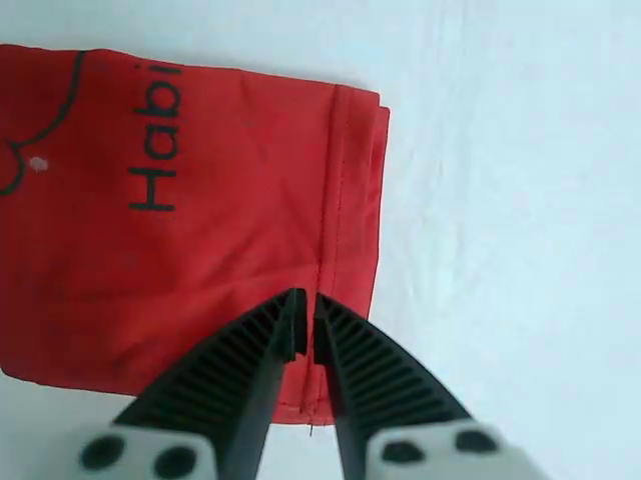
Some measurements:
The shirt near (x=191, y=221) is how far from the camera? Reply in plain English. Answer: In camera coordinates, the shirt near (x=191, y=221) has a depth of 17.3 cm.
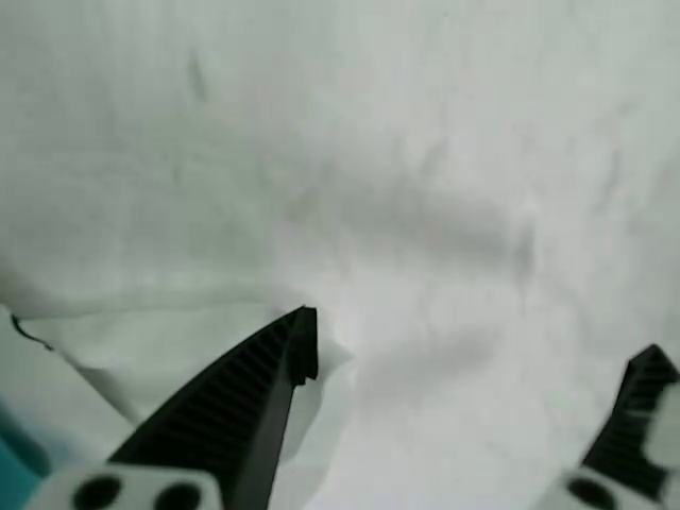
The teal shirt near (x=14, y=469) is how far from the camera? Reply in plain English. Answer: In camera coordinates, the teal shirt near (x=14, y=469) has a depth of 10.9 cm.
